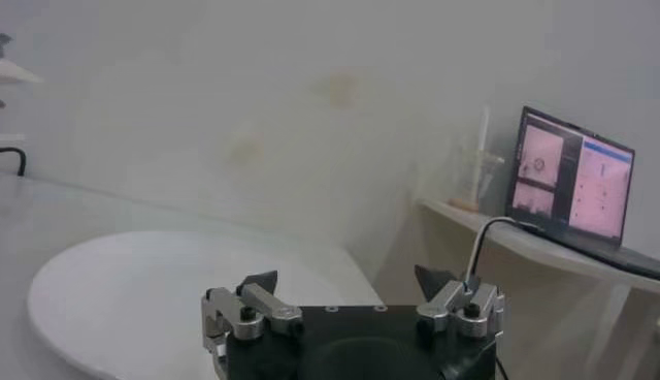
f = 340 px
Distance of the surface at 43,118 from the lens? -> ~577 mm.
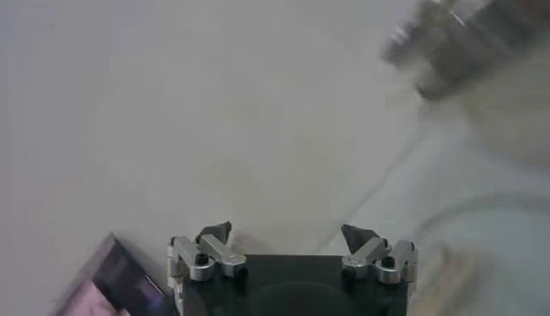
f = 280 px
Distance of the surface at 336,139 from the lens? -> ~663 mm.
